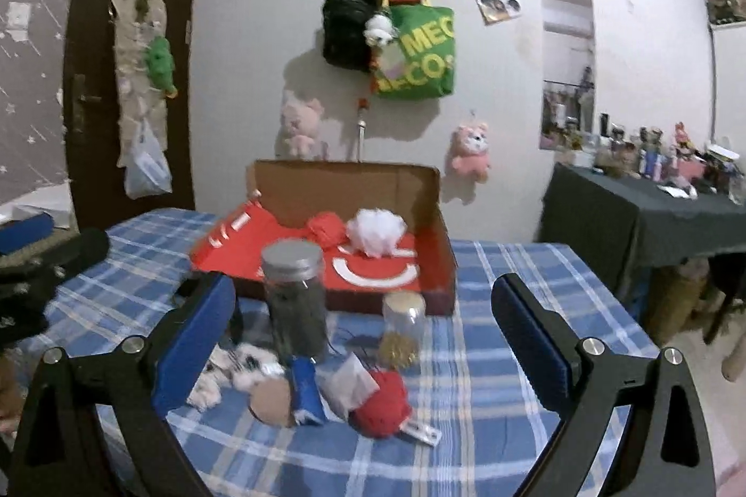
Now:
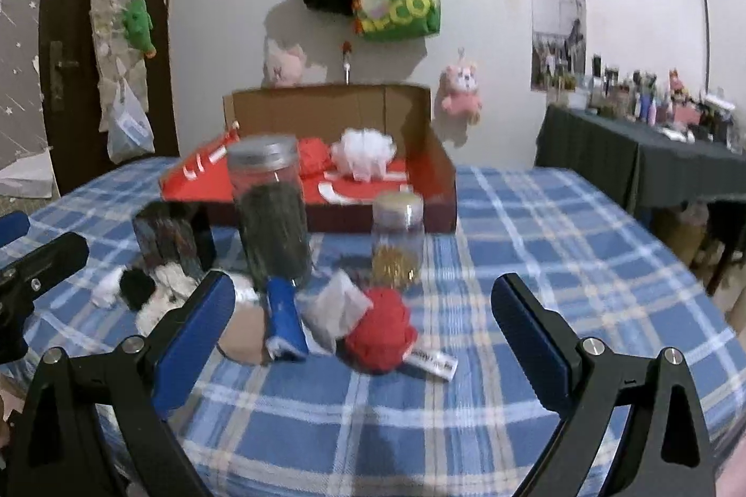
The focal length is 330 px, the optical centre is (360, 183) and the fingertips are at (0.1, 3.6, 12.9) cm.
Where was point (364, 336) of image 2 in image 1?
[371, 410]
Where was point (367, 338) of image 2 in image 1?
[372, 412]
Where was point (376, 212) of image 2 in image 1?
[385, 310]
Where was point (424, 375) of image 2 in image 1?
[415, 441]
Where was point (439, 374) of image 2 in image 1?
[426, 442]
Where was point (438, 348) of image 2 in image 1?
[428, 420]
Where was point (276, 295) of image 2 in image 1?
[300, 372]
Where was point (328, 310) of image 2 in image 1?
[342, 387]
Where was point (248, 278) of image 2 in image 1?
[274, 352]
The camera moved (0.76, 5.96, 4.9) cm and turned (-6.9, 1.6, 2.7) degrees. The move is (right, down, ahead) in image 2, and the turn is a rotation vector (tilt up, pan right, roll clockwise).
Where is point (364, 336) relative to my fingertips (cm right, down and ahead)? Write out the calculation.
In image 1: (371, 410)
Lens distortion: too large to triangulate
Depth by eye ≈ 18.9 cm
Right of the camera ≈ 0.3 cm
Down from the camera ≈ 9.5 cm
Offset = (right, down, depth) − fingertips = (0.3, 9.5, 18.9) − (0.1, 3.6, 12.9) = (0.2, 5.9, 6.0) cm
Between the fingers? no
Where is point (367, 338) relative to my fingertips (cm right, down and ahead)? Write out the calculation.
In image 1: (372, 412)
Lens distortion: too large to triangulate
Depth by eye ≈ 18.7 cm
Right of the camera ≈ 0.4 cm
Down from the camera ≈ 9.6 cm
Offset = (right, down, depth) − fingertips = (0.4, 9.6, 18.7) − (0.1, 3.6, 12.9) = (0.3, 6.0, 5.8) cm
Between the fingers? no
